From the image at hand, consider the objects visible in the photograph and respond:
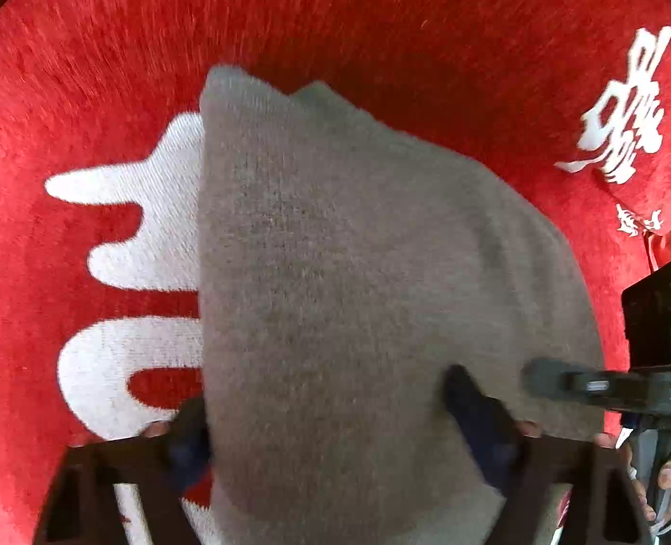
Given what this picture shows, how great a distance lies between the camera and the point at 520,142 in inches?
7.24

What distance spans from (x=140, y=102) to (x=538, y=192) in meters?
0.343

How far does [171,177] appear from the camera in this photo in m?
0.130

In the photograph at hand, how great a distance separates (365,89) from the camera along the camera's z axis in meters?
0.145

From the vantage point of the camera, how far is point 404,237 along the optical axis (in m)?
0.125

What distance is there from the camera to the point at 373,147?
0.134 meters

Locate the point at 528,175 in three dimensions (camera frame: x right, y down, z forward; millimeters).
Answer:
(184, -96, 231)

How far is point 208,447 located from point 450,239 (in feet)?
0.436

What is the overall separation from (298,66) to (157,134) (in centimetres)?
8.6

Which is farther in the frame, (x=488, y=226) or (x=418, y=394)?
(x=488, y=226)

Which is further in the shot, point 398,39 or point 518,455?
point 398,39

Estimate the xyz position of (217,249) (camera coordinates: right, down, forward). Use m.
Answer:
(-0.041, -0.008, 0.098)

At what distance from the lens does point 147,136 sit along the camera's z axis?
13.0cm

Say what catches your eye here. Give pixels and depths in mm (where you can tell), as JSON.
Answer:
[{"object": "big white lettering", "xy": [148, 229], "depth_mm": 120}, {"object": "grey garment", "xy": [364, 296]}, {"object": "red cloth", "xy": [388, 33]}]

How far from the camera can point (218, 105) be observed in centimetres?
10.4

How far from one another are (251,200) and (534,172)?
26.4 cm

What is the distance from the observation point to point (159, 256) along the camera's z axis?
0.389 feet

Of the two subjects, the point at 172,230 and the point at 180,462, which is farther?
the point at 172,230
